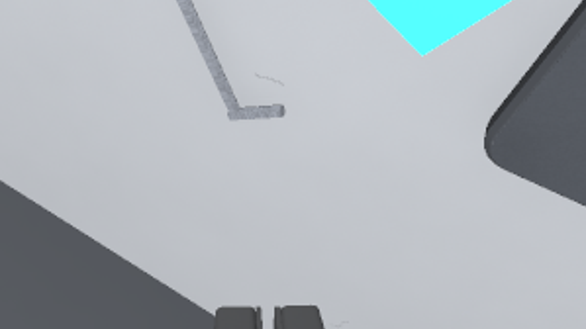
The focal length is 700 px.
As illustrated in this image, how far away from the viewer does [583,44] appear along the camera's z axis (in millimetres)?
151

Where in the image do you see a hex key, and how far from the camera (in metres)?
(216,65), 0.193 metres

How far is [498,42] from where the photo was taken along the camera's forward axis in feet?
0.543

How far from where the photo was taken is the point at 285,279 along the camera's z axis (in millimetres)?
261

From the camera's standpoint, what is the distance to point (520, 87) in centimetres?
16.6

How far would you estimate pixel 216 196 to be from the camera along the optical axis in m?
0.239

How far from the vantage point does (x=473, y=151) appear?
190mm
